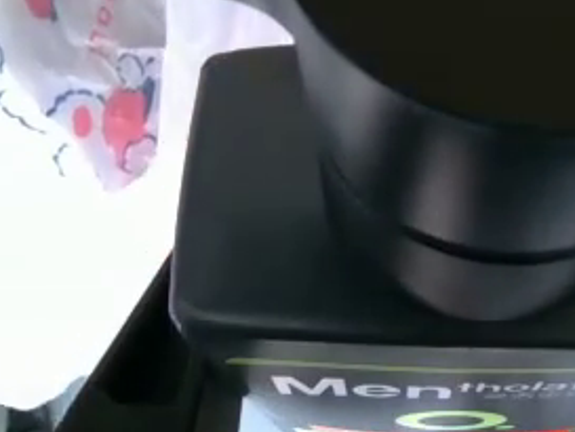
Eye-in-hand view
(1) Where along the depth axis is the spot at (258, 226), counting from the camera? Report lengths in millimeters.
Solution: 79
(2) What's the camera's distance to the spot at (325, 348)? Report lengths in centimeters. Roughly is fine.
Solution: 8
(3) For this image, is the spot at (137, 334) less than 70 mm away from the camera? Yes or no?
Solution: no
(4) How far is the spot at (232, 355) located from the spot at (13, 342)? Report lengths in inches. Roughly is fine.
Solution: 9
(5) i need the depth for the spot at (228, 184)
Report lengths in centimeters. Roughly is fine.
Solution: 8
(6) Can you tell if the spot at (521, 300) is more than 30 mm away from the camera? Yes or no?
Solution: yes
